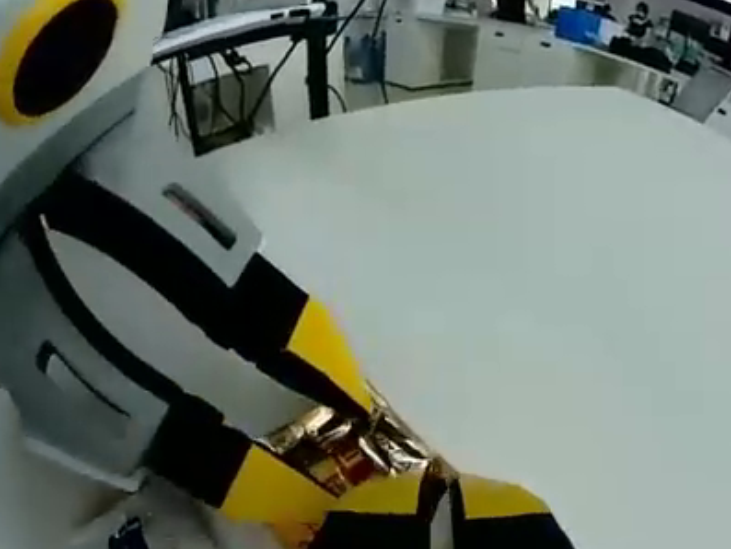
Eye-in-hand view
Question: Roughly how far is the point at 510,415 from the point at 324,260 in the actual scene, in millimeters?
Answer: about 129mm

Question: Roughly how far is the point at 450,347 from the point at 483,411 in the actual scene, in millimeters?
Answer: about 35mm

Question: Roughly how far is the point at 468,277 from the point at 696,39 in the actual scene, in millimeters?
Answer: about 5426mm

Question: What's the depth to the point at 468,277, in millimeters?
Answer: about 200mm

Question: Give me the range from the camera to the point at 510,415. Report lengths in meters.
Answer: about 0.136m

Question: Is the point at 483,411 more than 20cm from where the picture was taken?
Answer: no

